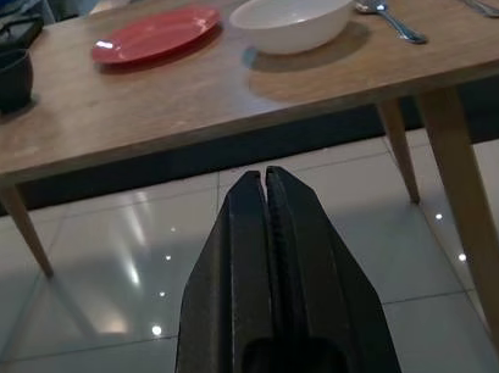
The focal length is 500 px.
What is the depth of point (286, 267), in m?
0.076
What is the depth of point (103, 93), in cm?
67.3
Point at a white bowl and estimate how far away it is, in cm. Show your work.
Location: (287, 29)
Edge pixels: (243, 32), (353, 5)
Size in the image = √((353 − 243)² + (32 − 5)²) = 113 px
Real size ≈ 12.9 cm
Depth = focal length × real size / size in the image = 500 × 12.9 / 113 = 57.1 cm
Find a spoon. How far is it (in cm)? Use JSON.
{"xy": [371, 4], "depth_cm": 65.3}
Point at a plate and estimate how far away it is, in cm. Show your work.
Location: (154, 35)
Edge pixels: (91, 57), (219, 15)
Size in the image = √((219 − 91)² + (57 − 15)²) = 135 px
Real size ≈ 21.6 cm
Depth = focal length × real size / size in the image = 500 × 21.6 / 135 = 80.0 cm
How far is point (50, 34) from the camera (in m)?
1.078
